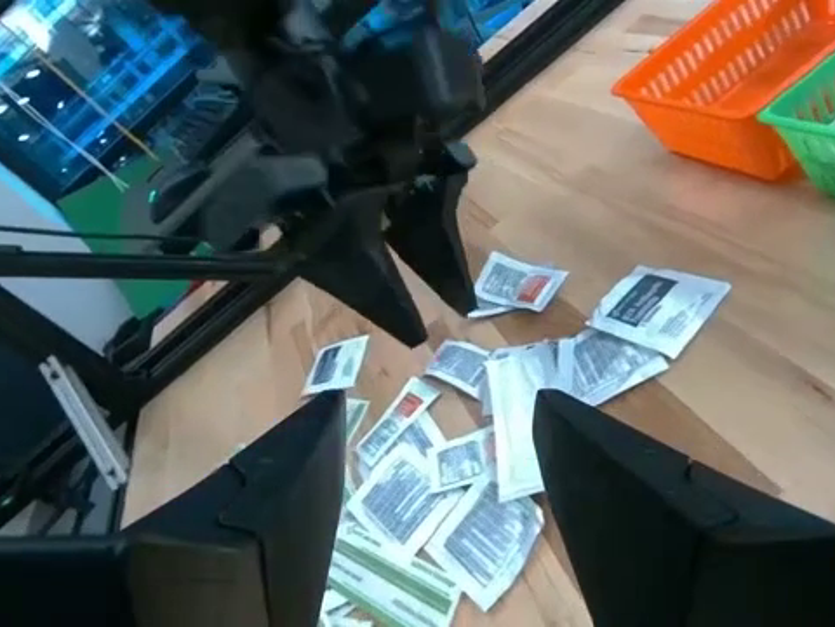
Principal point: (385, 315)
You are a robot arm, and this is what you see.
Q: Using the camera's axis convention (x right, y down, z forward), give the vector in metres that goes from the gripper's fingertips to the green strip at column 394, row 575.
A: (-0.010, 0.116, 0.178)
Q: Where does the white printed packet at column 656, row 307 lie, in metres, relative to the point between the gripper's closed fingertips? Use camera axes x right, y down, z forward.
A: (0.129, -0.021, 0.188)
